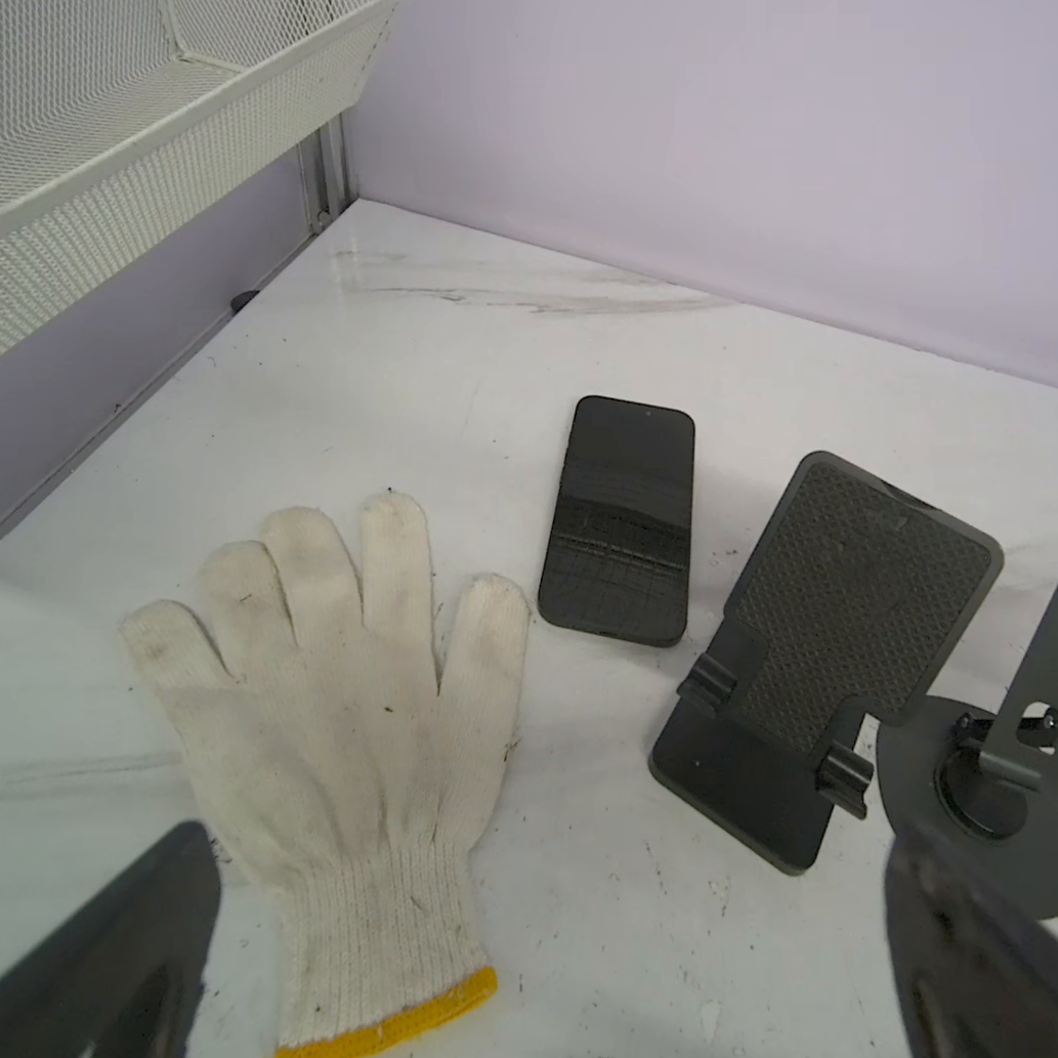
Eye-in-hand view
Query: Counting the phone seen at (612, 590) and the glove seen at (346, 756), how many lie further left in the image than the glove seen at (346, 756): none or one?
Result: none
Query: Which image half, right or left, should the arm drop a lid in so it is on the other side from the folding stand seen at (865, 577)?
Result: left
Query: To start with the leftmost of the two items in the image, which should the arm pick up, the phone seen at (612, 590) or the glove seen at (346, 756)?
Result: the glove
